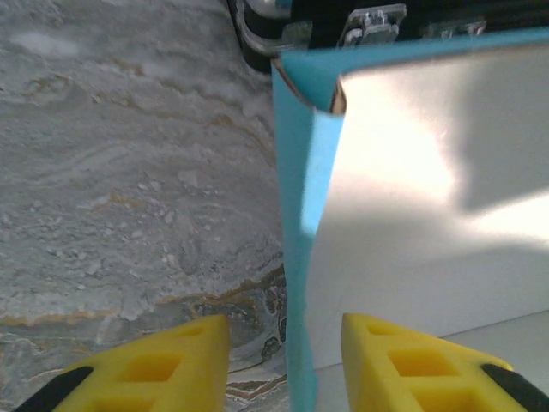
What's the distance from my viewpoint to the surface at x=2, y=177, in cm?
15.2 centimetres
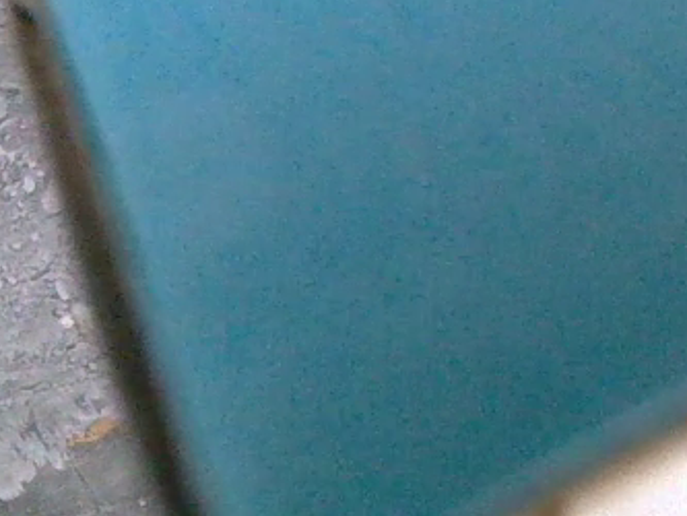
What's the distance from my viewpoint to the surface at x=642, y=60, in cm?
9.6 centimetres
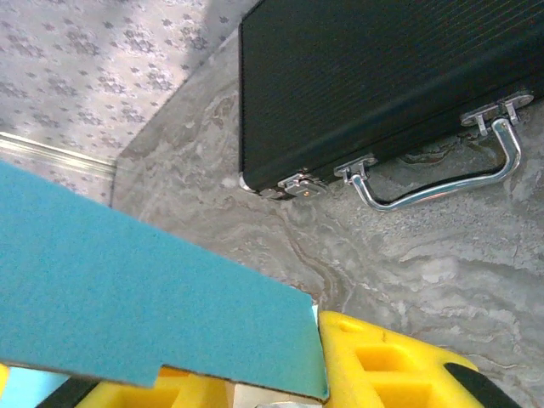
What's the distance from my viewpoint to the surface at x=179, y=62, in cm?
57.3 centimetres
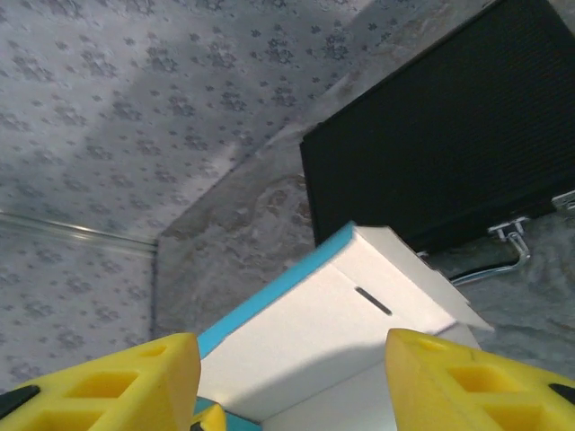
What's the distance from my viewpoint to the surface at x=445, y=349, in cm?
7.7 centimetres
